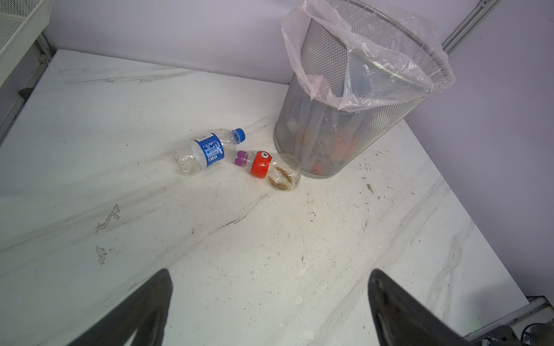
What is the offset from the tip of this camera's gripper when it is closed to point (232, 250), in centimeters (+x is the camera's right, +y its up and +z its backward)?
(-6.9, -8.5, -25.7)

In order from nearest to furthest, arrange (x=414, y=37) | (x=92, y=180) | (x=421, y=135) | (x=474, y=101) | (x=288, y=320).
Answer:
(x=288, y=320) → (x=92, y=180) → (x=414, y=37) → (x=474, y=101) → (x=421, y=135)

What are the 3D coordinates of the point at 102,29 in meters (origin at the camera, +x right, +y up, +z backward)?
(-0.420, 0.327, -0.482)

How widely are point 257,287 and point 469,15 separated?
982 millimetres

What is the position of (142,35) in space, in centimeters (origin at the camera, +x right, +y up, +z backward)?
(-33.8, 32.9, -50.8)

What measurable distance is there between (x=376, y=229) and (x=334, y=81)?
1.172 feet

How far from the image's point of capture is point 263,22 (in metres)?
0.54

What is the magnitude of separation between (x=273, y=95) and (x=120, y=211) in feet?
1.60

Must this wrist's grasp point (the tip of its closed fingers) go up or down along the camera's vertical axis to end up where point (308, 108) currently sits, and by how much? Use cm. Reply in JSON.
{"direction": "up", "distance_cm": 15.7}

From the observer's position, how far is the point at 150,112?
451 millimetres

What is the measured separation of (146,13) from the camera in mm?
474

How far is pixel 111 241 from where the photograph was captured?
1.006ft

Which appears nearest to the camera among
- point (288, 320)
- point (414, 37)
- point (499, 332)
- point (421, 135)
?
point (288, 320)

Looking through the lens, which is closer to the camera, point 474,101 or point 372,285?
point 372,285

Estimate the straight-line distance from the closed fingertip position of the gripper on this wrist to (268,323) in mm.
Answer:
281

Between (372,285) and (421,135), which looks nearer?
(372,285)

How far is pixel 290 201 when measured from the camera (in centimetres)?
43.8

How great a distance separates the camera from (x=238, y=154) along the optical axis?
410 mm

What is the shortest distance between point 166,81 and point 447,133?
37.46 inches

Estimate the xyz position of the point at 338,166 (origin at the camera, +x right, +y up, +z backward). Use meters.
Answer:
(0.159, 0.009, -0.462)

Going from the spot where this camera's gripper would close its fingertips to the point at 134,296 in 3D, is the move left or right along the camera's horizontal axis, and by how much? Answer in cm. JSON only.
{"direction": "left", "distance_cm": 5.1}

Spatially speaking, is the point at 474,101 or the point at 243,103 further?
the point at 474,101

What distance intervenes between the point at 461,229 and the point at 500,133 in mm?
305

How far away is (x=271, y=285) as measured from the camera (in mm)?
340

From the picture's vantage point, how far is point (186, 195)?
1.241 feet

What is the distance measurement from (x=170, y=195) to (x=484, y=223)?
3.010 feet

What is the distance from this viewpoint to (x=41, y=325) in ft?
0.80
